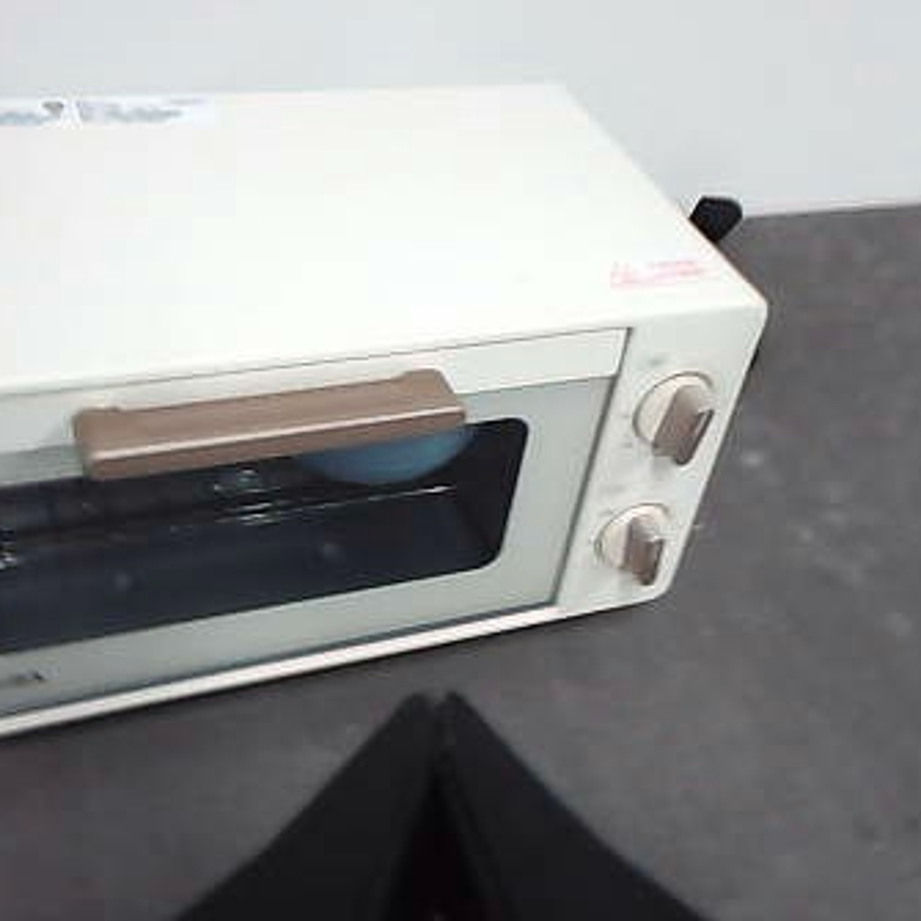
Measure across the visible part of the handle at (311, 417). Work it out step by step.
Physical size ≈ 13.2 cm
Endpoints: (78, 447), (457, 399)
Apparent size = √((457 − 78)² + (447 − 399)²) = 382 px
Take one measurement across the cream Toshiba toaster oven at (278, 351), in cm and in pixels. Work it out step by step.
Physical size ≈ 26.2 cm
Endpoints: (270, 95), (289, 672)
Apparent size = √((289 − 270)² + (672 − 95)²) = 577 px
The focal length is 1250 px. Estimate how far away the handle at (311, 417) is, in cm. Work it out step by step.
Distance = focal length × physical size ÷ apparent size = 1250 × 13.2 ÷ 382 = 43.2 cm
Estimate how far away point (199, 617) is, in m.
0.520
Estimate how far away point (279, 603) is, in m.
0.531
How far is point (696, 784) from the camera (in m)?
0.575
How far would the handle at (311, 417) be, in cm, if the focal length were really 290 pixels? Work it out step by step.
Distance = focal length × physical size ÷ apparent size = 290 × 13.2 ÷ 382 = 10.0 cm
